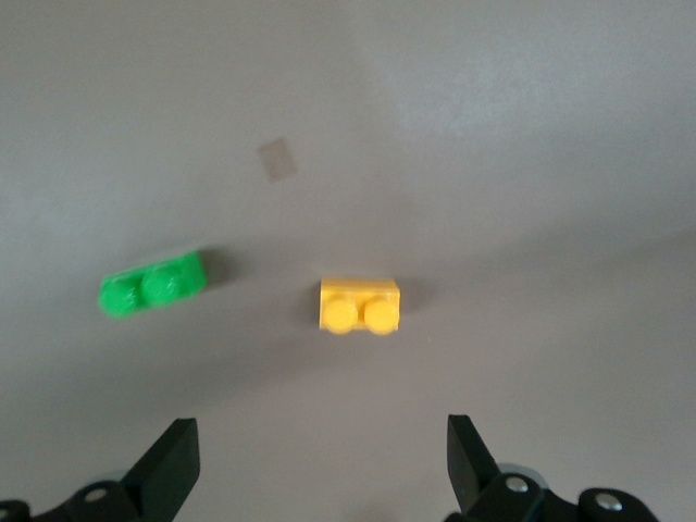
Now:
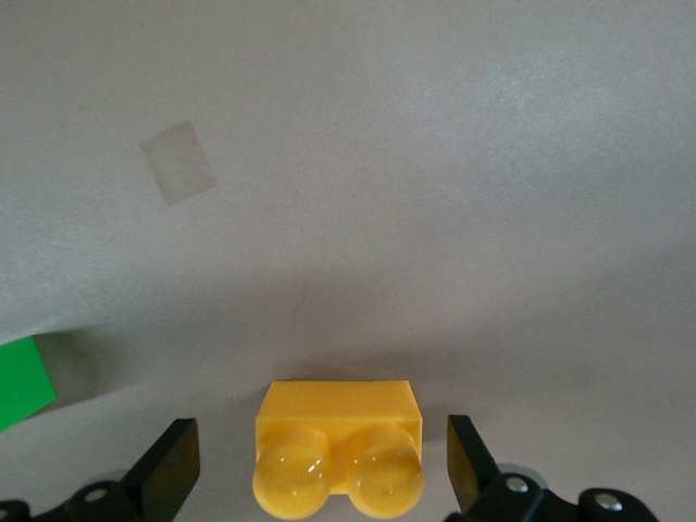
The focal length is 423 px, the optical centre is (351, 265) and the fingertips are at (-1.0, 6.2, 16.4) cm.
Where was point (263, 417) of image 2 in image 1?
[323, 290]
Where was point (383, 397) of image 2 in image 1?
[381, 284]
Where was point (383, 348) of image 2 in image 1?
[381, 262]
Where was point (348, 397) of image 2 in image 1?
[363, 285]
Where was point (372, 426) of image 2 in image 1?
[376, 295]
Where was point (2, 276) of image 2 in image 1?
[178, 219]
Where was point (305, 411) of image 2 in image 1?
[342, 289]
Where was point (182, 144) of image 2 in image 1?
[278, 150]
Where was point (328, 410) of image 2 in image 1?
[353, 289]
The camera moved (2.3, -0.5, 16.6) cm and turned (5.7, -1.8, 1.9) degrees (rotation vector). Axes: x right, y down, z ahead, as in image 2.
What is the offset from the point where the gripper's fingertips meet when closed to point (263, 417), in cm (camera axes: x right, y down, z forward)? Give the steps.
Match in image 1: (323, 290)
Lens distortion: small
Corrected for the turn = (323, 290) rotated by (-5.7, 1.8, -1.9) degrees = (338, 333)
Disparity in y = 333 - 417 = -84 px
Pixels from centre = 333 - 265 = 68 px
Depth = (focal length × move down - pixels from centre × move ahead) / disparity = (423 × (-0.5) - 68 × 16.6) / (-84) = (-211.5 - 1128.8) / (-84) = -1340.3 / (-84) = 16.0 cm
Right of the camera = (x - centre x) × depth / focal length = (263 - 351) × 16.0 / 423 = -3.3 cm
Down from the camera = (y - centre y) × depth / focal length = (417 - 265) × 16.0 / 423 = 5.7 cm
Offset = (right, down, depth) - fingertips = (-3.3, 5.7, 16.0) - (-1.0, 6.2, 16.4) = (-2.3, -0.5, -0.4) cm
If I closed now, would that point be between the fingertips? maybe
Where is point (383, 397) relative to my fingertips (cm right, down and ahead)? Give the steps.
Match in image 1: (381, 284)
Lens distortion: small
Corrected for the turn = (381, 284) rotated by (-5.7, 1.8, -1.9) degrees = (396, 325)
Disparity in y = 325 - 397 = -72 px
Pixels from centre = 325 - 265 = 60 px
Depth = (focal length × move down - pixels from centre × move ahead) / disparity = (423 × (-0.5) - 60 × 16.6) / (-72) = (-211.5 - 996) / (-72) = -1207.5 / (-72) = 16.8 cm
Right of the camera = (x - centre x) × depth / focal length = (383 - 351) × 16.8 / 423 = 1.3 cm
Down from the camera = (y - centre y) × depth / focal length = (397 - 265) × 16.8 / 423 = 5.2 cm
Offset = (right, down, depth) - fingertips = (1.3, 5.2, 16.8) - (-1.0, 6.2, 16.4) = (2.3, -1.0, 0.4) cm
If I closed now, would that point be between the fingertips? maybe
